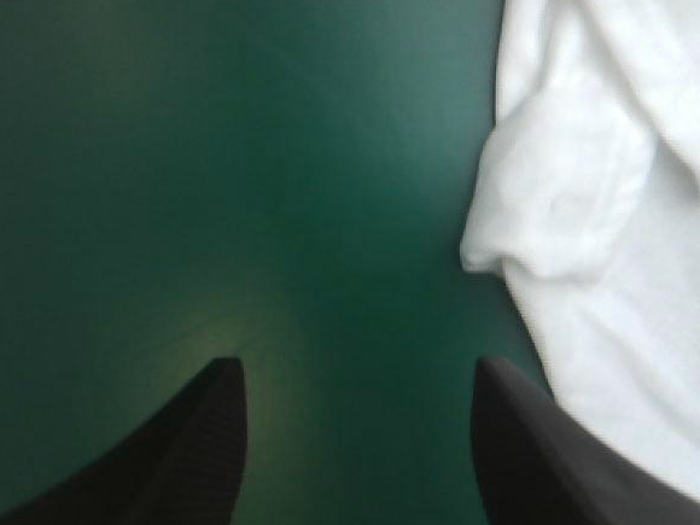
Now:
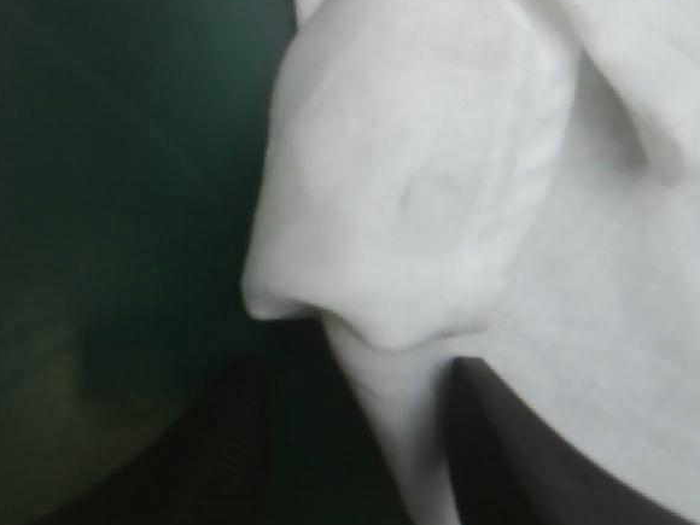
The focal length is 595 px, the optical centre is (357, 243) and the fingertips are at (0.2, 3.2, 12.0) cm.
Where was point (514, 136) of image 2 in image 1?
[616, 176]
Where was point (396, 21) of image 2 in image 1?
[551, 122]
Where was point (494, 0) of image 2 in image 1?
[605, 109]
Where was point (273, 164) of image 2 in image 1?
[481, 189]
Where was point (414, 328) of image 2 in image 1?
[554, 268]
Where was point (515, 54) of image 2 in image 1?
[617, 135]
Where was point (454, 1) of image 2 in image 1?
[583, 111]
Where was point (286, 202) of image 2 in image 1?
[490, 206]
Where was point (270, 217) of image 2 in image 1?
[481, 213]
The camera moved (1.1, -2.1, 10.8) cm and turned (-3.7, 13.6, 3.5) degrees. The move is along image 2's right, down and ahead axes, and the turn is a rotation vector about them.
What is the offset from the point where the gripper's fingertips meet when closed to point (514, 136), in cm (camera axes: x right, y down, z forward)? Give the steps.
Same point in image 1: (616, 176)
Lens distortion: too large to triangulate
Depth by eye ≈ 10.8 cm
Right of the camera = (x - centre x) · depth / focal length = (514 - 357) · 10.8 / 595 = 2.8 cm
Down from the camera = (y - centre y) · depth / focal length = (136 - 243) · 10.8 / 595 = -1.9 cm
Offset = (right, down, depth) - fingertips = (2.8, -1.9, 10.8) - (0.2, 3.2, 12.0) = (2.6, -5.1, -1.2) cm
Would closing now pinch that exact spot? no
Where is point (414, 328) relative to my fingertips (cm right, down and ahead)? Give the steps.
Same point in image 1: (554, 268)
Lens distortion: small
With the camera's turn undone = (554, 268) rotated by (3.7, -13.6, -3.5) degrees = (406, 222)
Parallax in y = 222 - 328 = -106 px
Pixels from centre = 222 - 243 = -21 px
Depth = (focal length · move down - pixels from centre · move ahead) / parallax = (595 · (-2.1) - (-21) · 10.8) / (-106) = (-1249.5 - (-226.8)) / (-106) = -1022.7 / (-106) = 9.6 cm
Right of the camera = (x - centre x) · depth / focal length = (414 - 357) · 9.6 / 595 = 0.9 cm
Down from the camera = (y - centre y) · depth / focal length = (328 - 243) · 9.6 / 595 = 1.4 cm
Offset = (right, down, depth) - fingertips = (0.9, 1.4, 9.6) - (0.2, 3.2, 12.0) = (0.7, -1.8, -2.4) cm
Would closing now pinch that exact spot? no
